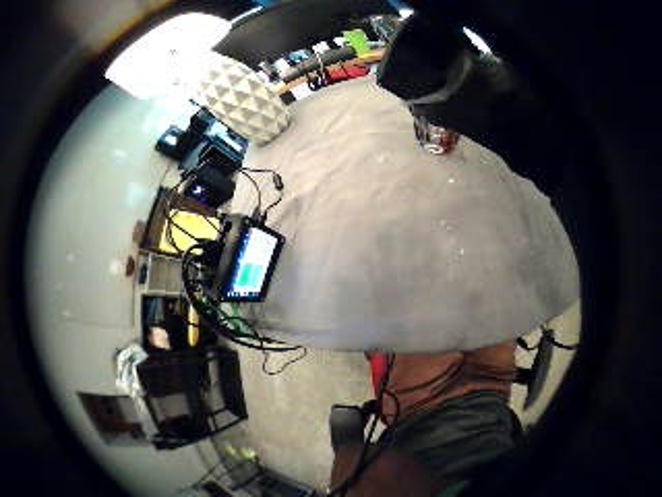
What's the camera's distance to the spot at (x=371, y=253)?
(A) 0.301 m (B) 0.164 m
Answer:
B
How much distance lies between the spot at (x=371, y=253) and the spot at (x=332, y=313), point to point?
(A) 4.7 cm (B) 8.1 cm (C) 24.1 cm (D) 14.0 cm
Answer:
B
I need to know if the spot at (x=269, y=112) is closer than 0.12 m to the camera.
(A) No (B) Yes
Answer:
A
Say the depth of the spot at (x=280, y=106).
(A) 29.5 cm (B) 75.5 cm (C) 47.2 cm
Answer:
A
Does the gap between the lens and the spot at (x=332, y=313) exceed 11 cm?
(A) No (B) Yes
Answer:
B
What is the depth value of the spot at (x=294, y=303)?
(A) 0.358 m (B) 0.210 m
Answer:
B
